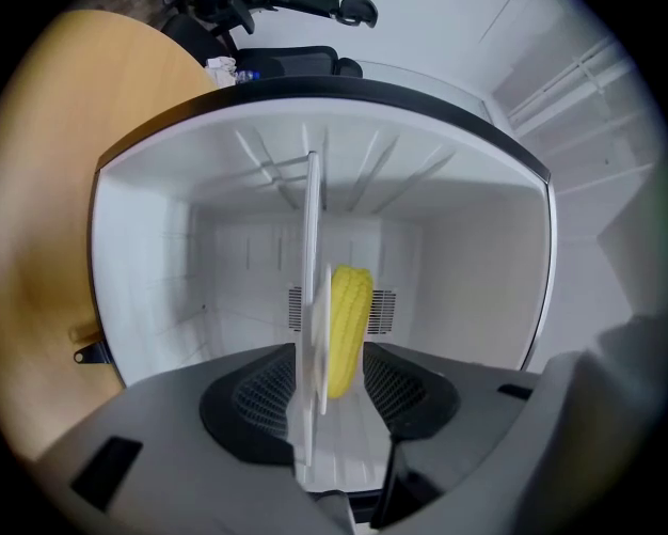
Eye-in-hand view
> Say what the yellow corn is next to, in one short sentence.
The corn is next to a thin white plate-like object.
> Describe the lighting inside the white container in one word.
Bright
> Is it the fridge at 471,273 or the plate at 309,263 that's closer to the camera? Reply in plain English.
Looking at the fridge at 471,273 and the plate at 309,263, what sits nearer the lens is the plate.
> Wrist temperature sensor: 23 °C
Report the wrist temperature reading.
The wrist temperature is 23 °C.
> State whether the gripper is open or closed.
The gripper is open.
